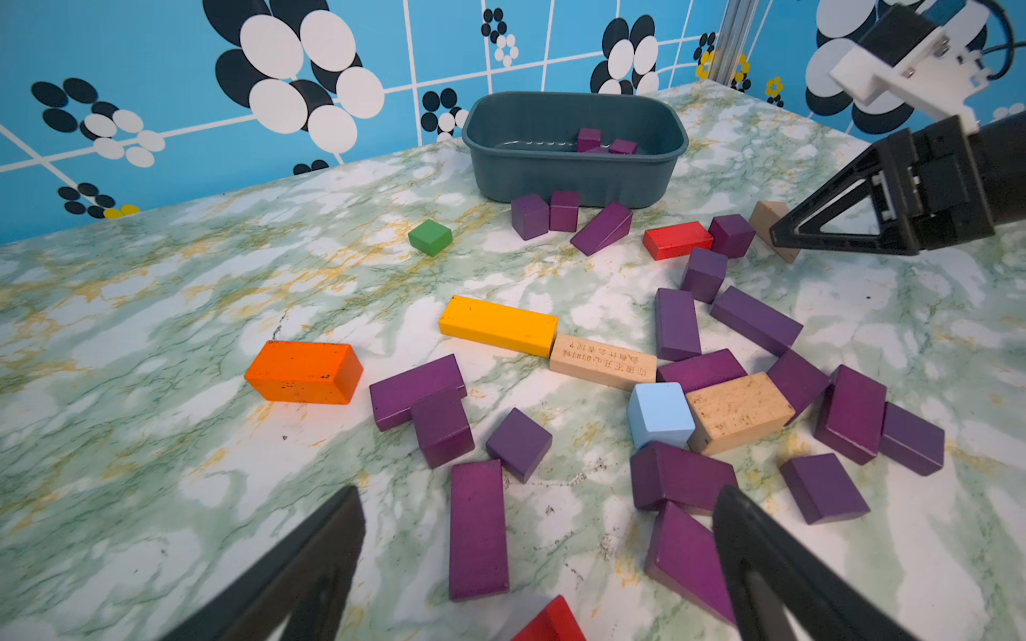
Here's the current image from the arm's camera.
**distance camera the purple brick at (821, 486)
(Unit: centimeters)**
I'd estimate 20.4 centimetres.

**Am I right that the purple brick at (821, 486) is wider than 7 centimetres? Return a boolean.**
false

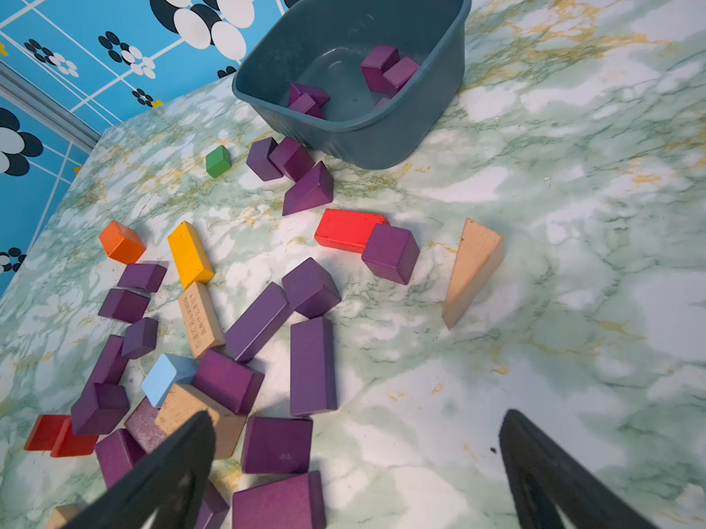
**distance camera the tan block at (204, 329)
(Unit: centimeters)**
I'd estimate 26.1 centimetres.

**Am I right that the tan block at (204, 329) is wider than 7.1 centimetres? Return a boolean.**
false

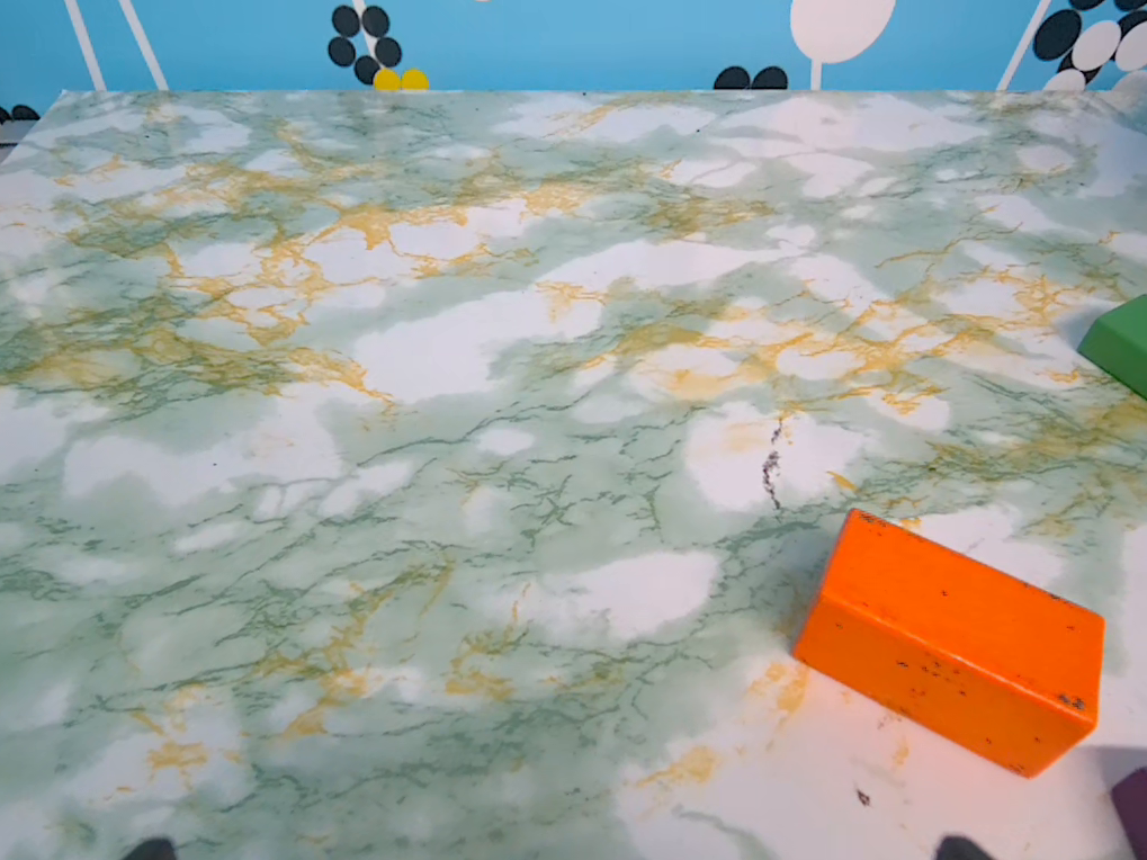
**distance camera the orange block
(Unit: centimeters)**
I'd estimate 17.1 centimetres.

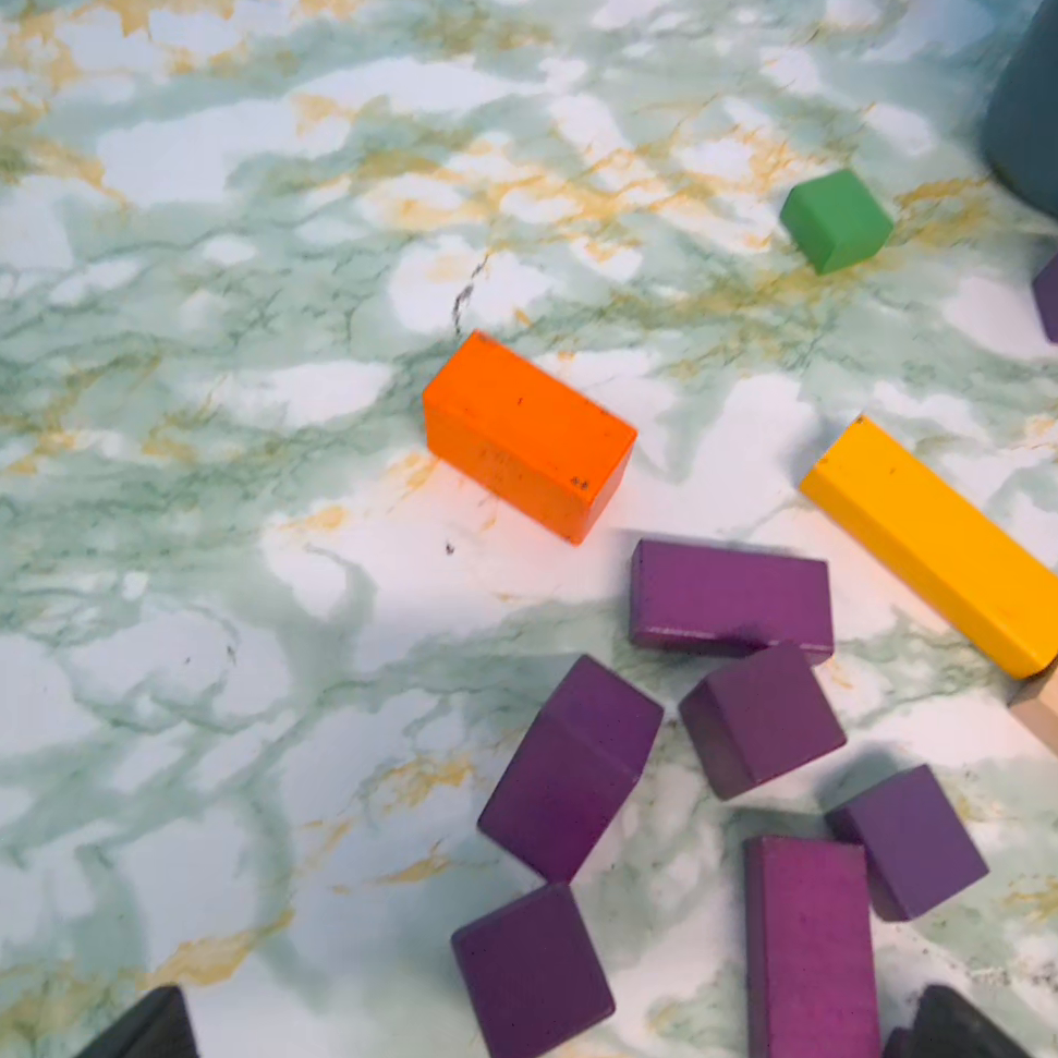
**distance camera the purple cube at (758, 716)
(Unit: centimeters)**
I'd estimate 19.3 centimetres.

